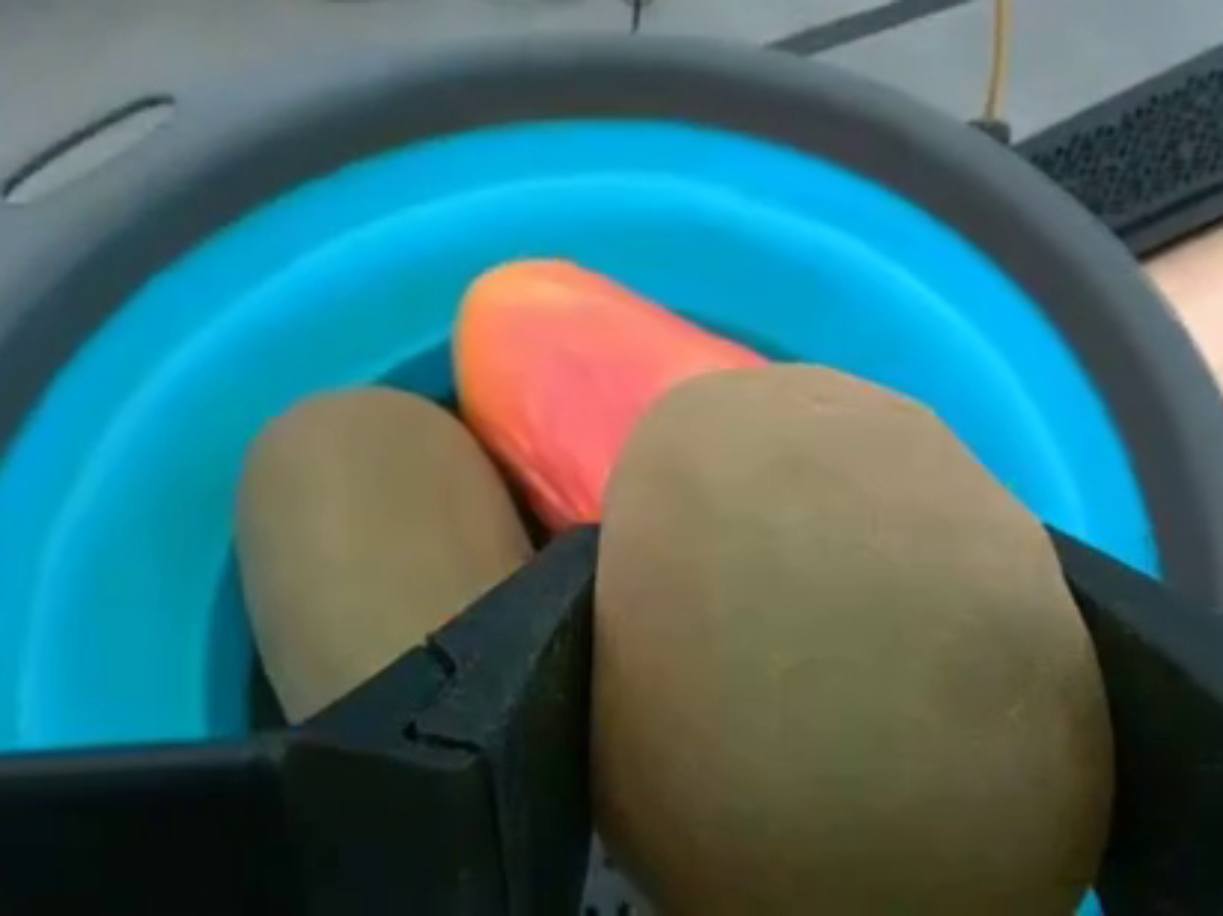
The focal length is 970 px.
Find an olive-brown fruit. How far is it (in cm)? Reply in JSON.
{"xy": [855, 724], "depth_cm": 7.2}
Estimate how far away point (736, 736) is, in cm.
7.3
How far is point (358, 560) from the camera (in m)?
0.158
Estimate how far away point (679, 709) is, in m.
0.075
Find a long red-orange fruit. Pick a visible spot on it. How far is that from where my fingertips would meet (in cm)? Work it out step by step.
Where the fingertips would meet: at (817, 558), depth ≈ 11.0 cm
Long red-orange fruit: at (572, 349), depth ≈ 17.6 cm
Forward = object depth - fingertip depth = 17.6 - 11.0 = 6.6 cm
Right of the fingertips ≈ -3.8 cm
Down from the fingertips ≈ -2.6 cm
Straight-line distance = sqrt(forward^2 + right^2 + down^2) = sqrt(6.6^2 + (-3.8)^2 + (-2.6)^2) = 8.0 cm
